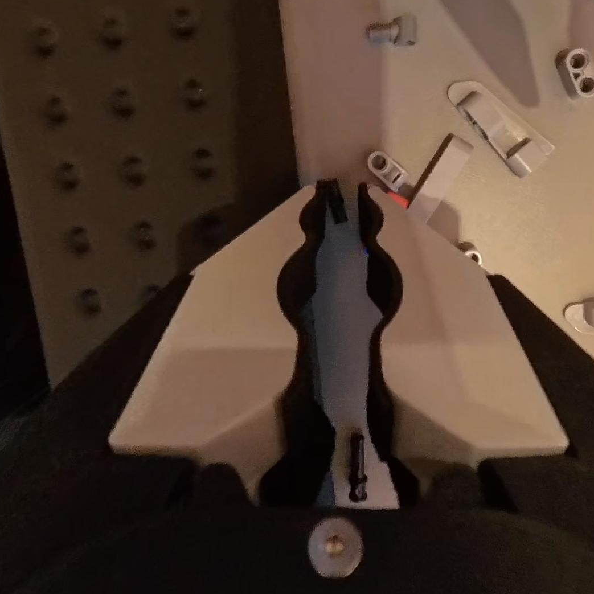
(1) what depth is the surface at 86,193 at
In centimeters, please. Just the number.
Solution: 15.7
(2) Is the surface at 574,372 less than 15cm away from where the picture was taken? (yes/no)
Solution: Yes
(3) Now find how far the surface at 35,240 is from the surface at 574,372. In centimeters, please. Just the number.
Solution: 16.6
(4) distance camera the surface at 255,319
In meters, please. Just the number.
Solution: 0.086
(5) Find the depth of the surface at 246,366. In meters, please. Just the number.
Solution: 0.078
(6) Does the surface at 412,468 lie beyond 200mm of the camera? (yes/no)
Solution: No
